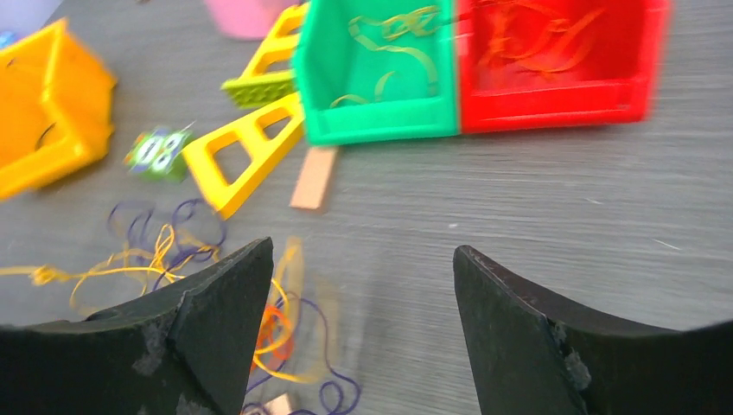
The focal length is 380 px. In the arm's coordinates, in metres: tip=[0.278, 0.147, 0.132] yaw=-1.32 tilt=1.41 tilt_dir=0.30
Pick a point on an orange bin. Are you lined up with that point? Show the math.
Orange bin: pixel (57, 81)
Going straight down, the gripper lands at: (415, 320)
Offset right in the image ≈ -0.339 m
Offset up in the image ≈ 0.241 m
Image right, in the arm's axes = (cos(yaw), sin(yaw)) = (cos(-1.32), sin(-1.32)) = (0.248, -0.969)
Image up, in the arm's axes = (-sin(yaw), cos(yaw)) = (0.969, 0.248)
Move = offset right × image right + offset up × image up = -0.339 × (0.248, -0.969) + 0.241 × (0.969, 0.248) = (0.149, 0.388) m
New position = tip + move = (0.278, 0.147) + (0.149, 0.388) = (0.427, 0.535) m
Distance to move = √(0.149² + 0.388²) = 0.416 m
Lined up (within 0.02 m)? 0.416 ≥ 0.02, so no
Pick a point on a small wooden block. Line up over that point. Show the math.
Small wooden block: pixel (316, 172)
Going straight down, the gripper lands at: (415, 320)
Offset right in the image ≈ -0.073 m
Offset up in the image ≈ 0.122 m
Image right, in the arm's axes = (cos(yaw), sin(yaw)) = (cos(-1.32), sin(-1.32)) = (0.248, -0.969)
Image up, in the arm's axes = (-sin(yaw), cos(yaw)) = (0.969, 0.248)
Move = offset right × image right + offset up × image up = -0.073 × (0.248, -0.969) + 0.122 × (0.969, 0.248) = (0.100, 0.101) m
New position = tip + move = (0.278, 0.147) + (0.100, 0.101) = (0.378, 0.248) m
Distance to move = √(0.100² + 0.101²) = 0.142 m
Lined up before moving (within 0.02 m)? 0.142 ≥ 0.02, so no
